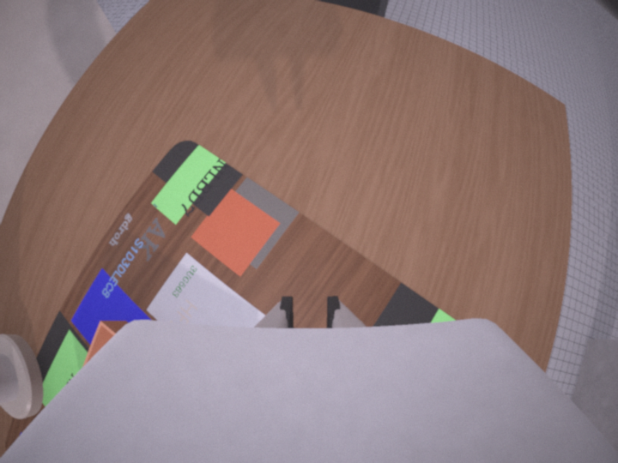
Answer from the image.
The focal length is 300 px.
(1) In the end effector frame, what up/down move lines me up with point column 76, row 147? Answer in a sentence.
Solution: Looking through the wrist camera, the vertical separation between the gripper's forward line and point column 76, row 147 is 0.101 m up.
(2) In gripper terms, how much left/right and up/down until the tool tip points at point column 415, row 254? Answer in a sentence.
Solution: The planar move that aligns the end effector with point column 415, row 254 is 0.081 m to the right and 0.001 m up.
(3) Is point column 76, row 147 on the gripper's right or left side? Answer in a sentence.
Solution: In this image, point column 76, row 147 sits on the gripper's left.
